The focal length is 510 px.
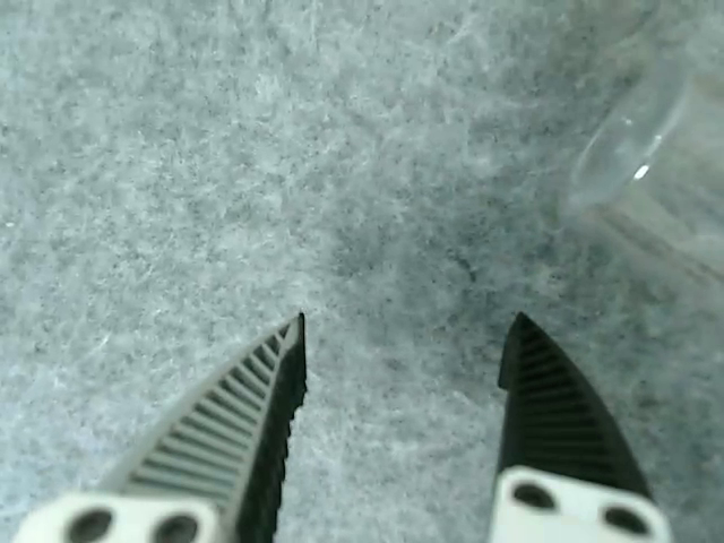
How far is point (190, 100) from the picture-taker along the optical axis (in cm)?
13.2

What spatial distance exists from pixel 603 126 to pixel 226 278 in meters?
0.103

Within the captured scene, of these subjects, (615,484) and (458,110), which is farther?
(458,110)

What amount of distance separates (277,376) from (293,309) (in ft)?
0.117

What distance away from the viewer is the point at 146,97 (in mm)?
133

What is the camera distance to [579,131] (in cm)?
12.7

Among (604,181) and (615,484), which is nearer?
(615,484)

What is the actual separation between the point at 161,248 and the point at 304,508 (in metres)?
0.085

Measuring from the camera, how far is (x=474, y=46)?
0.408 feet

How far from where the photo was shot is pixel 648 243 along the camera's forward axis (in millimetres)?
128

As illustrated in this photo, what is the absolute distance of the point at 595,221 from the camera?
0.423 feet

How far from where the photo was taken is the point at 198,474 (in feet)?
0.270

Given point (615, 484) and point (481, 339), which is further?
point (481, 339)

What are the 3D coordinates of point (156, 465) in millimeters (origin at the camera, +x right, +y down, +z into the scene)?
(-31, 32, 84)

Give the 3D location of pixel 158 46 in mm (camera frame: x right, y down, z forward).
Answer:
(-48, -56, 130)

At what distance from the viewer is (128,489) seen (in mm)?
78

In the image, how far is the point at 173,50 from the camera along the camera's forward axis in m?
0.130

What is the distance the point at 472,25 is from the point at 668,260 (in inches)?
2.96

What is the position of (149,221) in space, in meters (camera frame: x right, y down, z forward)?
(-0.054, -0.013, 0.138)

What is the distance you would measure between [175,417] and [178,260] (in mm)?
56

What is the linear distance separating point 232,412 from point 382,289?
56 millimetres
